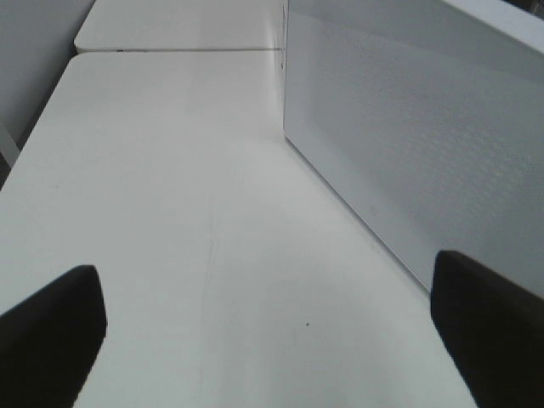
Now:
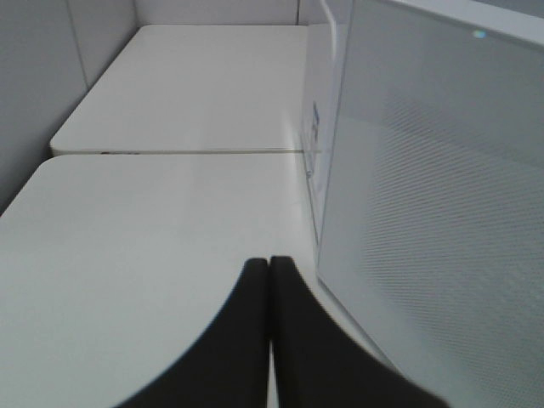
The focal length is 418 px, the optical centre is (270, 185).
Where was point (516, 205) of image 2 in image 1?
[378, 65]
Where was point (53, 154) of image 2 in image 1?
[78, 52]
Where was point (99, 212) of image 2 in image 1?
[123, 95]
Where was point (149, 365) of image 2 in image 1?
[172, 187]
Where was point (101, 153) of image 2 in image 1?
[117, 51]
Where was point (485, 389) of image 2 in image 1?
[371, 182]
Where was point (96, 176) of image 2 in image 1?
[116, 69]
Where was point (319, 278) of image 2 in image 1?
[286, 137]
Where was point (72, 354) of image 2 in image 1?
[121, 182]
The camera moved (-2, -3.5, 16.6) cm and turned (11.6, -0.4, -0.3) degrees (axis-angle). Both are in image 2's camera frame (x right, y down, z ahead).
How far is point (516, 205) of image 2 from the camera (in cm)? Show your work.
Same point in image 1: (378, 65)
Lens distortion: small
Corrected for the turn = (378, 65) rotated by (-11.6, 0.4, 0.3) degrees = (378, 153)
Disparity in x = 378 - 516 = -138 px
Pixels from centre = 378 - 270 = 108 px
Depth = (focal length * move right - pixels from centre * move ahead) / disparity = (418 * (-2) - 108 * 16.6) / (-138) = (-836 - 1792.8) / (-138) = -2628.8 / (-138) = 19.0 cm
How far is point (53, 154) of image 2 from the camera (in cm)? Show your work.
Same point in image 1: (78, 52)
Lens distortion: small
Corrected for the turn = (78, 52) rotated by (-11.6, 0.4, 0.3) degrees = (90, 140)
Disparity in x = 90 - 53 = 37 px
Pixels from centre = 90 - 270 = -180 px
Depth = (focal length * move right - pixels from centre * move ahead) / disparity = (418 * (-2) - (-180) * 16.6) / 37 = (-836 - (-2988)) / 37 = 2152 / 37 = 58.2 cm
